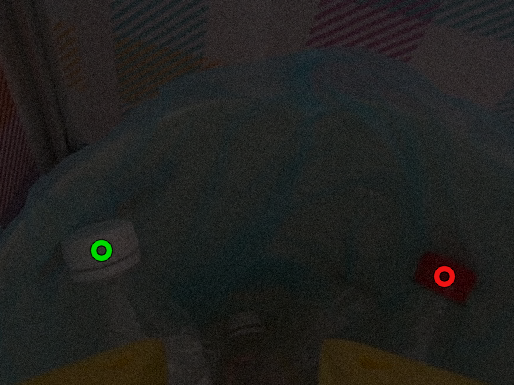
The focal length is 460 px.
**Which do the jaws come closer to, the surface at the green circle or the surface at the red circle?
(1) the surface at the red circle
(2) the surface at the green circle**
2

